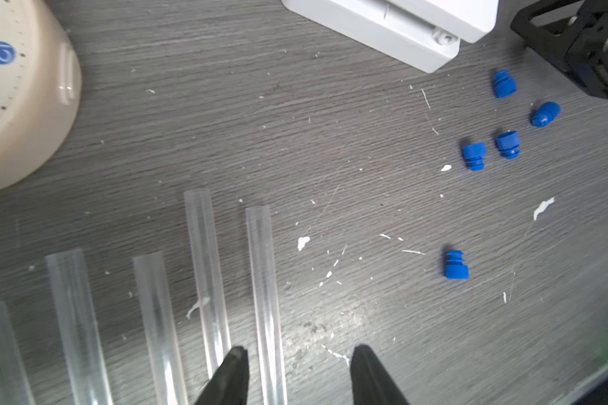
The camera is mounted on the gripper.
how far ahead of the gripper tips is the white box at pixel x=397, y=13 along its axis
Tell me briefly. 17.1 centimetres ahead.
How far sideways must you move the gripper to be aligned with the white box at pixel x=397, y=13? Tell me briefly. 7.5 centimetres right, more or less.
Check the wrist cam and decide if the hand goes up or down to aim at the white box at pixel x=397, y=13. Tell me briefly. Go up.
